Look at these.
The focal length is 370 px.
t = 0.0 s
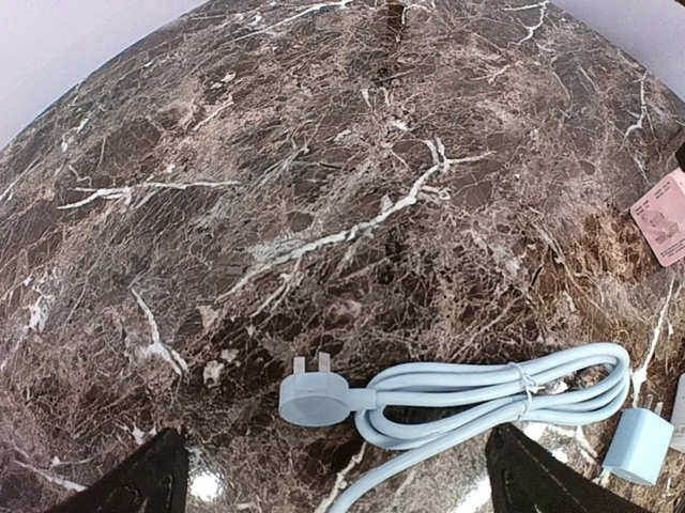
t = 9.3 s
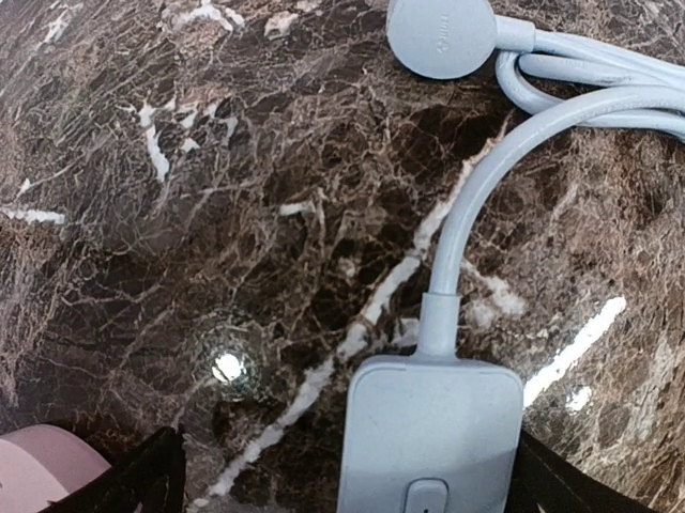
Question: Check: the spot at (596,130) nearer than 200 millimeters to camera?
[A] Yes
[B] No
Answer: A

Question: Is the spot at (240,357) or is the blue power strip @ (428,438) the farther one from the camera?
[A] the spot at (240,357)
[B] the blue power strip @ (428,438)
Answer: A

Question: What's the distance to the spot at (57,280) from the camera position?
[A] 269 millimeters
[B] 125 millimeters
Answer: B

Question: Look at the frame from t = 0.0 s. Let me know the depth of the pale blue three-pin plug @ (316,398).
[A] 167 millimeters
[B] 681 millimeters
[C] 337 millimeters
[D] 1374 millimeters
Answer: A

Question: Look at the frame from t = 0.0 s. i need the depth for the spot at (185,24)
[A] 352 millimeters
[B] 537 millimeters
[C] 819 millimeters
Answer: A

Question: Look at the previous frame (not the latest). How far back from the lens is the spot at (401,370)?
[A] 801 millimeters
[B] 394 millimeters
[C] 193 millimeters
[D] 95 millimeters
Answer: C

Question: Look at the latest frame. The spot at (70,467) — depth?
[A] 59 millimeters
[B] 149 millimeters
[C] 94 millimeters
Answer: C

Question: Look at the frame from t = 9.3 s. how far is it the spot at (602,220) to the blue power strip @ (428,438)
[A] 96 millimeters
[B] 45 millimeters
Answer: A

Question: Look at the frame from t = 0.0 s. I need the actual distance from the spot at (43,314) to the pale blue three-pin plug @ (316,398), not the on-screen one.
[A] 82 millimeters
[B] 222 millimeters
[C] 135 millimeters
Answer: B

